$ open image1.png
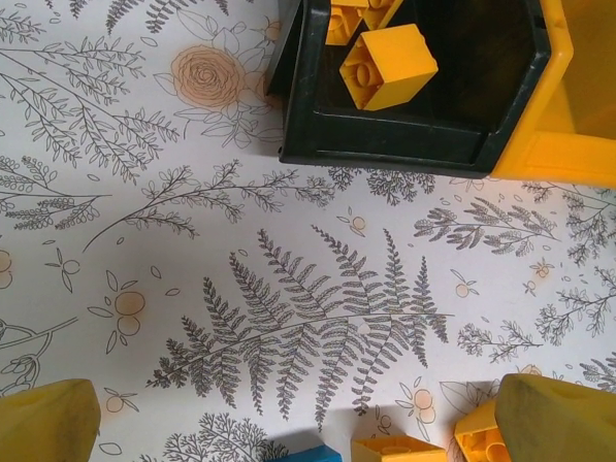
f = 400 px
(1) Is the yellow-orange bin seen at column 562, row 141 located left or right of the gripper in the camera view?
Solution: right
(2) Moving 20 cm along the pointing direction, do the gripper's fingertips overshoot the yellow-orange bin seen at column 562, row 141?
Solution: Yes.
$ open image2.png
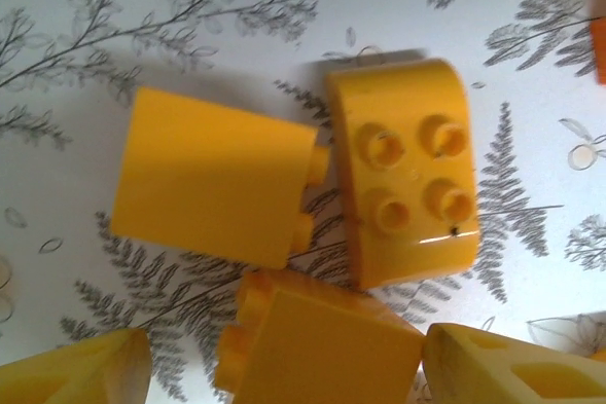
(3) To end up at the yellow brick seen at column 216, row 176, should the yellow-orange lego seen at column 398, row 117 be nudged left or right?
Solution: left
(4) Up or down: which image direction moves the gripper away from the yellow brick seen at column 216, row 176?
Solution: down
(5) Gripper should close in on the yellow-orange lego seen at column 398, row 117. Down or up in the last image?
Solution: up
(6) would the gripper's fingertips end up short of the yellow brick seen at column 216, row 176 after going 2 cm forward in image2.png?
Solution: No.
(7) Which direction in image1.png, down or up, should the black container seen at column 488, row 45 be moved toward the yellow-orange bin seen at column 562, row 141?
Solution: down
